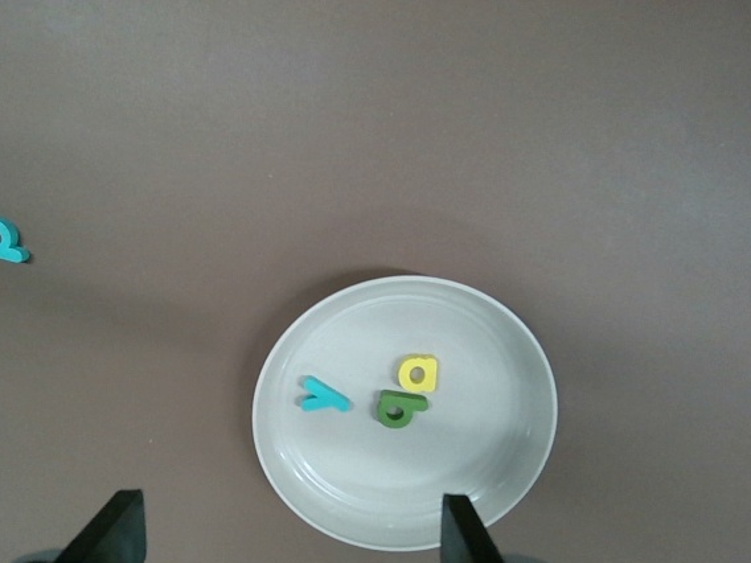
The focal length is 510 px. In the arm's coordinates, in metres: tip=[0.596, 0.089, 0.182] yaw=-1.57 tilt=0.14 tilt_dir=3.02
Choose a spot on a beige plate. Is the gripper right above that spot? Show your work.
Beige plate: at (500, 464)
Where the gripper would land: (316, 341)
Offset right in the picture ≈ 0.127 m
Offset up in the picture ≈ -0.091 m
Picture right, in the arm's axes = (cos(yaw), sin(yaw)) = (cos(-1.57), sin(-1.57)) = (0.001, -1.000)
Picture up, in the arm's axes = (-sin(yaw), cos(yaw)) = (1.000, 0.001)
Move = offset right × picture right + offset up × picture up = 0.127 × (0.001, -1.000) + (-0.091) × (1.000, 0.001) = (-0.091, -0.127) m
Target = tip + move = (0.596, 0.089) + (-0.091, -0.127) = (0.505, -0.038) m
Distance to move = √((-0.091)² + (-0.127)²) = 0.156 m
Lined up (within 0.02 m)? 0.156 ≥ 0.02, so no
